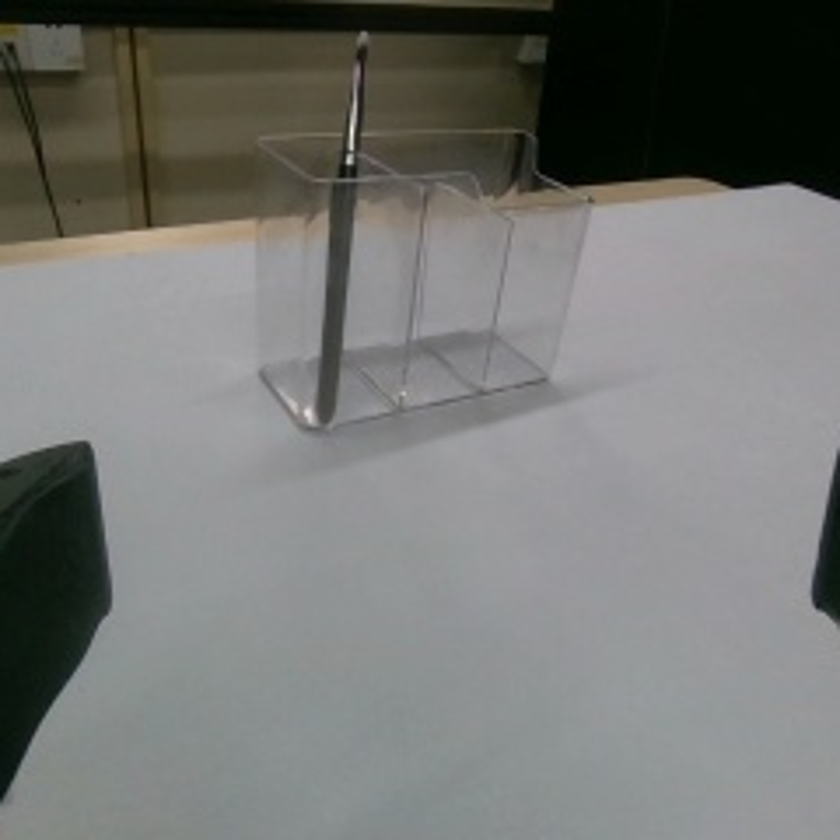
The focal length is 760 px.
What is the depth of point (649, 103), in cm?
150.6
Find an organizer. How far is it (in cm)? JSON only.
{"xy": [463, 225], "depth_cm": 28.2}
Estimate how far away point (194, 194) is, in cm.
155.9
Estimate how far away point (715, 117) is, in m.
1.380
